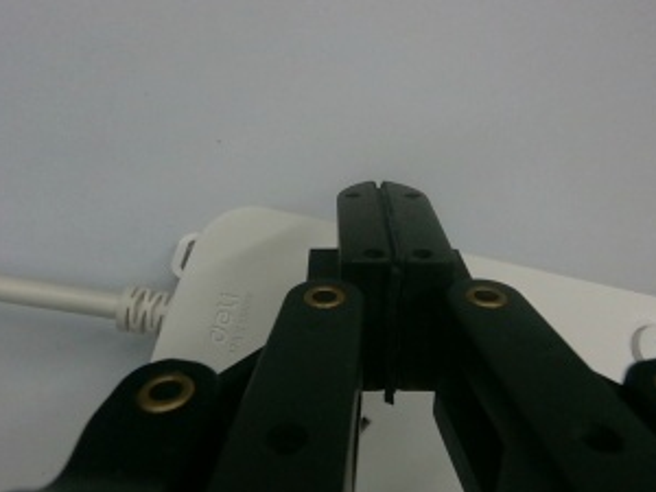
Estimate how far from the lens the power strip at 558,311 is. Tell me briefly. Looks like 13 cm.
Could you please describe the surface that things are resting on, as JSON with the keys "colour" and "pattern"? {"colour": "pale grey", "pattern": "plain"}
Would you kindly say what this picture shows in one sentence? A closed black gripper is seen in front of a white power strip with a cable, on a plain pale surface.
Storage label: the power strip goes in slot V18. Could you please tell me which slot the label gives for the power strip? The label gives slot V18 for the power strip.
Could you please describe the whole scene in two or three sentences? A black two-fingered gripper with brass-coloured rings at its joints reaches into view from the bottom, its fingers closed together. Behind and beneath it lies a white power strip with raised lettering, and a white cable runs off to the left. The surface around them is plain and pale grey.
